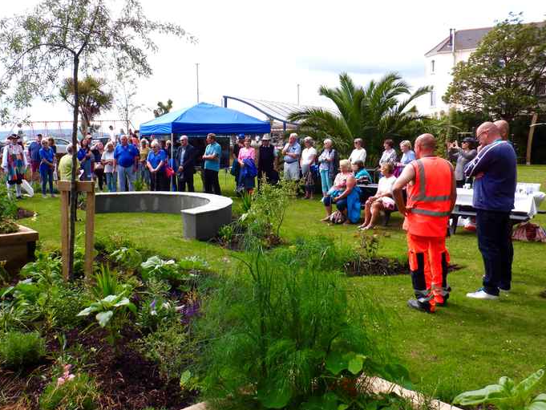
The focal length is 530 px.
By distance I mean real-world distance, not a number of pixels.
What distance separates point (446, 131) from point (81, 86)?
72.8ft

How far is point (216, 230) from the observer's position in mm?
9358

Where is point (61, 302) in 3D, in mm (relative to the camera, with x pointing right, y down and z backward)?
(-1795, 823, -4476)

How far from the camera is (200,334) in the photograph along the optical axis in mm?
3039

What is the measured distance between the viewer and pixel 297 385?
8.39 ft

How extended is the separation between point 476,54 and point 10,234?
3957 cm

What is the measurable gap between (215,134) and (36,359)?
44.1ft

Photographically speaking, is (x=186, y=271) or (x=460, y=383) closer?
(x=460, y=383)

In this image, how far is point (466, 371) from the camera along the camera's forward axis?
4.09 meters

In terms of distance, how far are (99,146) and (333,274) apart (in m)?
17.1

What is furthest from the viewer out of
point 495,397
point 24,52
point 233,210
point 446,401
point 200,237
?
point 233,210

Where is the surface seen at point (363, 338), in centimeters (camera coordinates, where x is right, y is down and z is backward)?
(45, 66, -265)

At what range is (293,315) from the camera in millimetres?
2695

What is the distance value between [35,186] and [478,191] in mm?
15369

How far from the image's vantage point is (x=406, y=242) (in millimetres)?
9140

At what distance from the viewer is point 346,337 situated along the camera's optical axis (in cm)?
263

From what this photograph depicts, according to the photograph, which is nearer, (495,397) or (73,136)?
(495,397)

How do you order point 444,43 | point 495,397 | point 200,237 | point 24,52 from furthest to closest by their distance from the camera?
point 444,43, point 200,237, point 24,52, point 495,397

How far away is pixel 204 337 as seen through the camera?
3033mm

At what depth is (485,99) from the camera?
38409mm

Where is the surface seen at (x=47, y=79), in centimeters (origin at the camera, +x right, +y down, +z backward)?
(-224, -124, -525)

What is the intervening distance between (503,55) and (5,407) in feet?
137

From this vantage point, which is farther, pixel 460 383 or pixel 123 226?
pixel 123 226
